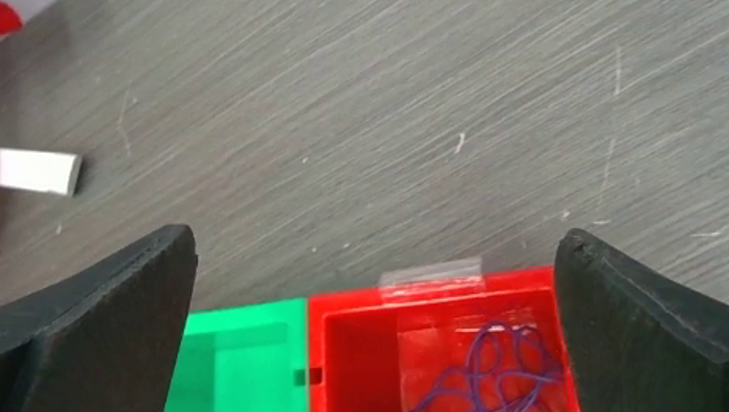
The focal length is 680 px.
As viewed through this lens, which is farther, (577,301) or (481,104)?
(481,104)

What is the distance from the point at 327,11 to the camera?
0.45m

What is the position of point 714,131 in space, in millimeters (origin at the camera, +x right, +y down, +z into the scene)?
(169, -36, 321)

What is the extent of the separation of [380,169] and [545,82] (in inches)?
4.18

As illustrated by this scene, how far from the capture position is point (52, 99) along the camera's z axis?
557mm

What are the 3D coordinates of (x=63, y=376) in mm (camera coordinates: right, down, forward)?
(-40, 22, 92)

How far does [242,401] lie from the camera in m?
0.40

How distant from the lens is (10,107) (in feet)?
1.91

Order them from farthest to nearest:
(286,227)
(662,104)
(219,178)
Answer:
(219,178), (286,227), (662,104)

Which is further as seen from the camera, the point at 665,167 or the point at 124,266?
the point at 665,167

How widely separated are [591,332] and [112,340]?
82mm

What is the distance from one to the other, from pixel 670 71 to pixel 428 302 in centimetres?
17.6

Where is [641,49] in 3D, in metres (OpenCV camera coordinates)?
(0.145, -0.082, 0.345)

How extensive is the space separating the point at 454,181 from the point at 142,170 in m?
0.24

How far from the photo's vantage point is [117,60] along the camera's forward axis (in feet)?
1.75

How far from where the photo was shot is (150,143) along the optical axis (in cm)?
49.4

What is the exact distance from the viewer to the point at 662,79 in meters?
0.34

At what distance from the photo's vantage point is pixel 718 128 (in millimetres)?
320

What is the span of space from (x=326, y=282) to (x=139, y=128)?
0.668 feet

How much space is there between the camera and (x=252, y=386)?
404 millimetres

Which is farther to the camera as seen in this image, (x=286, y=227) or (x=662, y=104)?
(x=286, y=227)

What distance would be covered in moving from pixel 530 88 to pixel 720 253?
128 mm

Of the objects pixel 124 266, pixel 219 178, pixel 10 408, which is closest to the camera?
pixel 10 408
